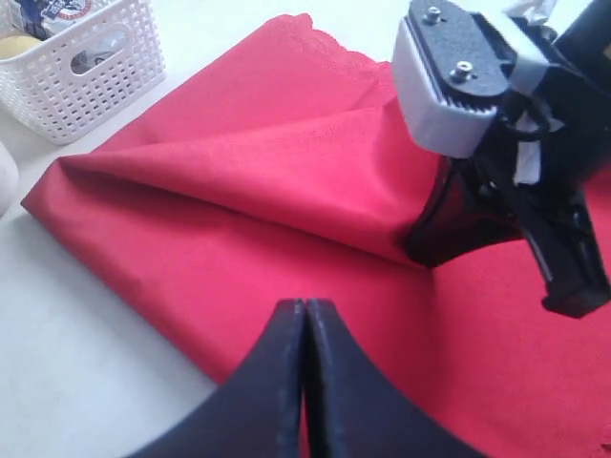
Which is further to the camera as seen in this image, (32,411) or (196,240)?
(196,240)

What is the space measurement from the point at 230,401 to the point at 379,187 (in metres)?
0.272

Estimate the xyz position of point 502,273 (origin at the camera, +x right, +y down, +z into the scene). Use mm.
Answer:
(124, 41, 295)

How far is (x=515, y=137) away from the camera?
16.2cm

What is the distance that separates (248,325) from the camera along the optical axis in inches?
10.84

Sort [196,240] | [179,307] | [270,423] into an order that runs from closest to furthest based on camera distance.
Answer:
[270,423]
[179,307]
[196,240]

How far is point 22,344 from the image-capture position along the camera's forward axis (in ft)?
0.944

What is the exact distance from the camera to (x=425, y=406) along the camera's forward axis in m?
0.251

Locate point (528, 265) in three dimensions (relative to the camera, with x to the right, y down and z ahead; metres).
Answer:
(0.141, 0.036, 0.298)

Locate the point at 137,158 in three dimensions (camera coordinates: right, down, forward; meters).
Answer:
(-0.117, -0.035, 0.334)

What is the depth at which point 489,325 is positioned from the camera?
0.275 metres

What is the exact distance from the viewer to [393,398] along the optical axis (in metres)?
0.074

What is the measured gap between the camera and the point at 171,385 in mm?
268

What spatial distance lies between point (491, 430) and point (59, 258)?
28.8 centimetres

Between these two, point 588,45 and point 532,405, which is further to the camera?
point 532,405

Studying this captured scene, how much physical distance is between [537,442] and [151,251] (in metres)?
0.247

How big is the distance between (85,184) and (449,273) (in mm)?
268

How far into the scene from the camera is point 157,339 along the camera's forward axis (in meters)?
0.285

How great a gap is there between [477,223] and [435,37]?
3.42 inches

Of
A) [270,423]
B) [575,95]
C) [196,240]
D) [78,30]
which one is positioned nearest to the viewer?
[270,423]

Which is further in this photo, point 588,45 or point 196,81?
point 196,81

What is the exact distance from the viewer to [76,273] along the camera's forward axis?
1.044ft

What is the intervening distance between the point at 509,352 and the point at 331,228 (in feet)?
0.411
